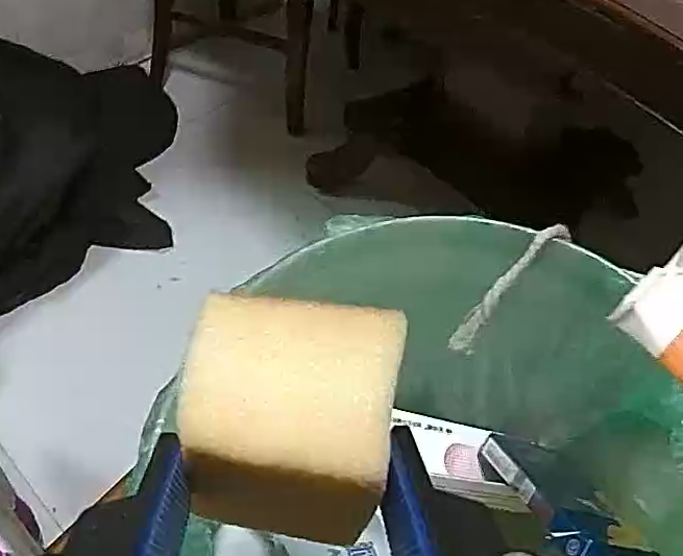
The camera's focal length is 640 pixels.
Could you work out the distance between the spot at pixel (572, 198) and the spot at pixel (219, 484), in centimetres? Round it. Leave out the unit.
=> 114
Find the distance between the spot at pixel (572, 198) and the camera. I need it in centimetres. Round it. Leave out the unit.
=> 115
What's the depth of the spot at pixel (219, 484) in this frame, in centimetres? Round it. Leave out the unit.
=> 11
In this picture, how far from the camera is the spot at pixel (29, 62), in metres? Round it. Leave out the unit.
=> 1.27
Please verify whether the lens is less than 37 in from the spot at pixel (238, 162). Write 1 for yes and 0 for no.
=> 0
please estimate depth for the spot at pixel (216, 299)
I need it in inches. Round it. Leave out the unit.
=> 5
